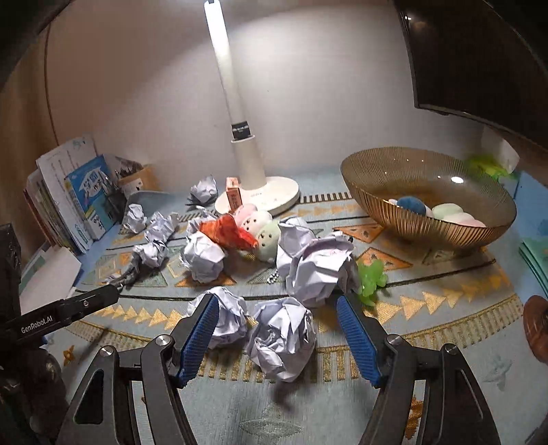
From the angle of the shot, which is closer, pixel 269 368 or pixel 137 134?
pixel 269 368

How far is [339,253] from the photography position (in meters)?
0.16

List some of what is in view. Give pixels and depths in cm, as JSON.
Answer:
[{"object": "soft toys", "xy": [445, 210], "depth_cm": 21.5}, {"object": "paper ball", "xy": [283, 337], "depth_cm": 11.9}, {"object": "bowl", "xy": [428, 219], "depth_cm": 14.3}]

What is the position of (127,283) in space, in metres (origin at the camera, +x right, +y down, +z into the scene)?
(-0.223, 0.061, 0.253)

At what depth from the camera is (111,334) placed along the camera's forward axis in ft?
0.61

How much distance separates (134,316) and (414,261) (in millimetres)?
345

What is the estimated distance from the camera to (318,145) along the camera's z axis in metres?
0.41

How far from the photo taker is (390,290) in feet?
0.60

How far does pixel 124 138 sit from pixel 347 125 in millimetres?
558

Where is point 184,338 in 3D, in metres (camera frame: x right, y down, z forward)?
(-0.038, 0.040, 0.075)

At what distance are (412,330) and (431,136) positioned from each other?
0.45m

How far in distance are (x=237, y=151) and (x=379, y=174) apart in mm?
255

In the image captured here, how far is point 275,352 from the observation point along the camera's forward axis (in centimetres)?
11.3

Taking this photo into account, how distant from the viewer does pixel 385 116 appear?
344mm

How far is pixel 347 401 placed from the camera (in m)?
0.11

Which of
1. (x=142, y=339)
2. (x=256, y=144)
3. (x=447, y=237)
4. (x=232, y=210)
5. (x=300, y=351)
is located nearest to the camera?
(x=300, y=351)

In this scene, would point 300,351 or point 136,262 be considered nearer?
point 300,351

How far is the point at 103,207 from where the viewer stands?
45.0 centimetres
